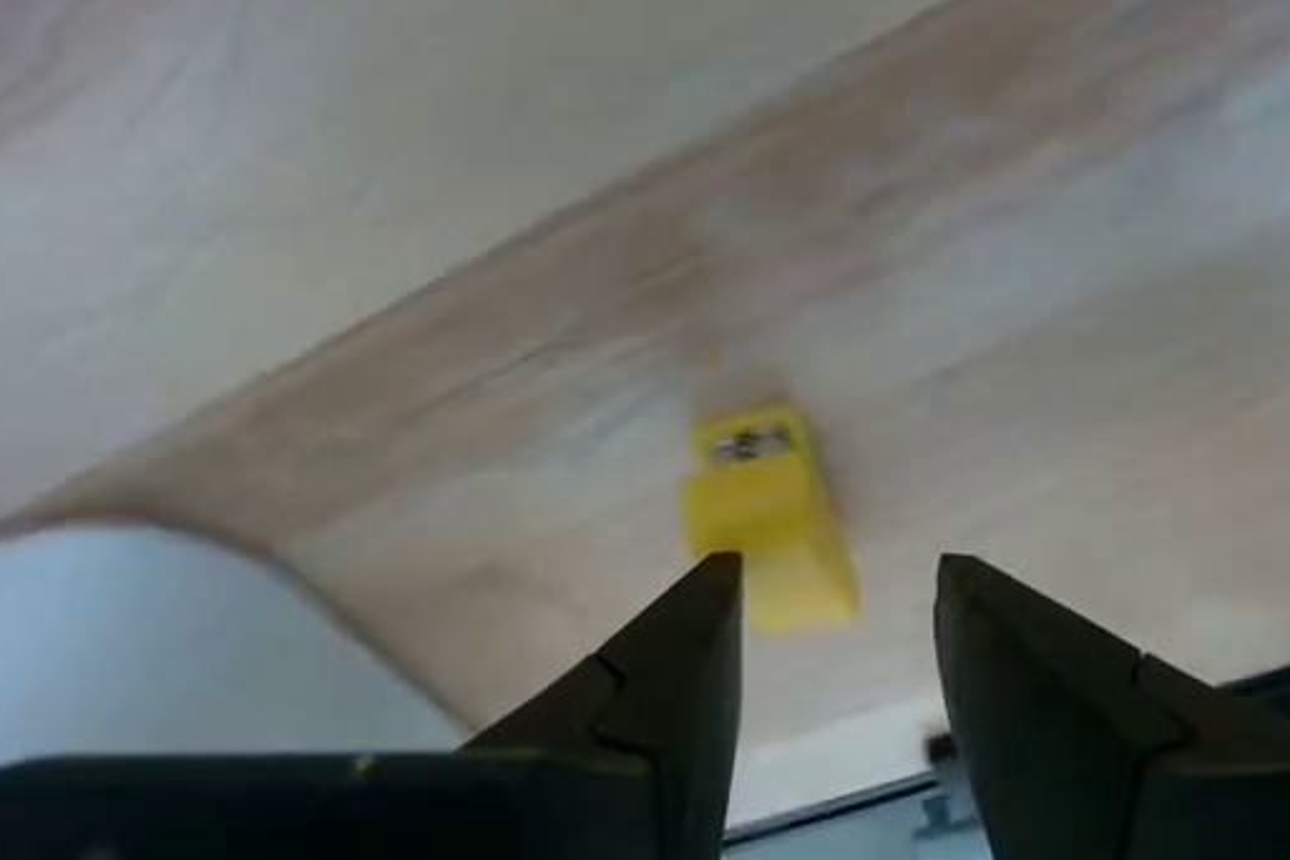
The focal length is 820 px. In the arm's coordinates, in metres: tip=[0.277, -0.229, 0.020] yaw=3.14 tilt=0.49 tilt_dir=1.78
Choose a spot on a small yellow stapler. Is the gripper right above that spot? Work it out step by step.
Small yellow stapler: at (768, 511)
Spot straight below the gripper: (822, 537)
Offset right in the image ≈ -0.007 m
Offset up in the image ≈ 0.003 m
Image right, in the arm's axes = (cos(yaw), sin(yaw)) = (cos(3.14), sin(3.14)) = (-1.000, 0.002)
Image up, in the arm's axes = (-sin(yaw), cos(yaw)) = (-0.002, -1.000)
Move = offset right * image right + offset up * image up = -0.007 * (-1.000, 0.002) + 0.003 * (-0.002, -1.000) = (0.007, -0.003) m
Target = tip + move = (0.277, -0.229) + (0.007, -0.003) = (0.284, -0.232) m
Length of the move = sqrt(0.007^2 + (-0.003)^2) = 0.008 m
Lined up (within 0.02 m)? 0.008 < 0.02, so yes
